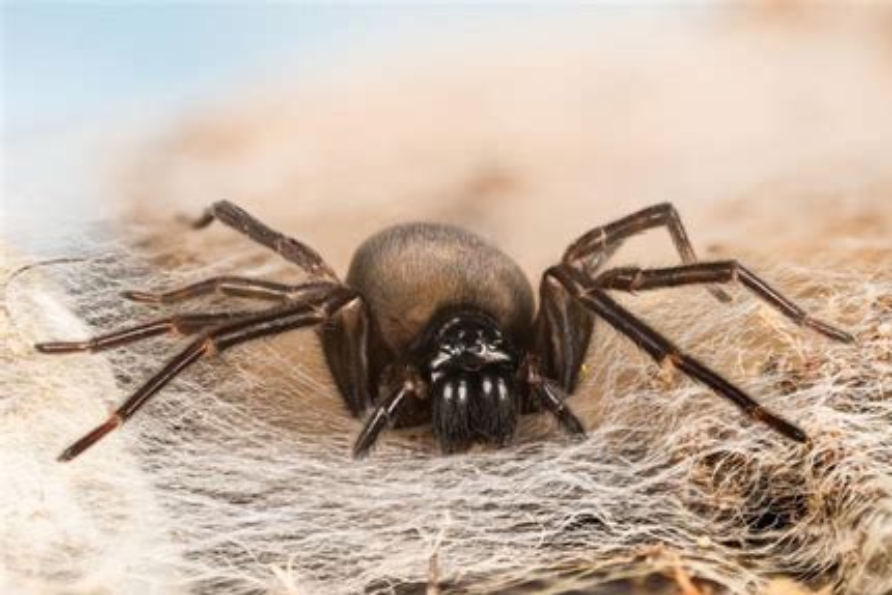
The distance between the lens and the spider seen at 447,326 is 3.0 in.
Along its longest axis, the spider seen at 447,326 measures 1.2 in.
